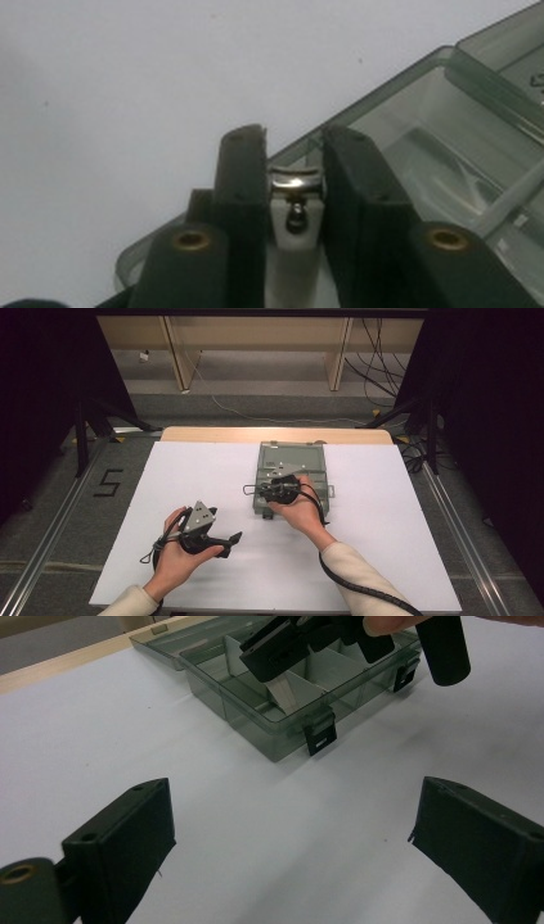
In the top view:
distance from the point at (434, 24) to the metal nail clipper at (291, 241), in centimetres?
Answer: 17.9 centimetres
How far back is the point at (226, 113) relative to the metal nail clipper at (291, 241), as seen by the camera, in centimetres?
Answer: 10.6 centimetres
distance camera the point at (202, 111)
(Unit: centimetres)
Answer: 19.8 centimetres
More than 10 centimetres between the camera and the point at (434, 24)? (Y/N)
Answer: Y
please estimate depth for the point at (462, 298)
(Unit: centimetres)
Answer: 5.9 centimetres
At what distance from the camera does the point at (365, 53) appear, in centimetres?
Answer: 22.0 centimetres
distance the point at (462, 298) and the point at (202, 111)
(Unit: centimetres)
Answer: 15.2 centimetres
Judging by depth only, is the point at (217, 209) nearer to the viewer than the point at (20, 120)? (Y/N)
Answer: Y
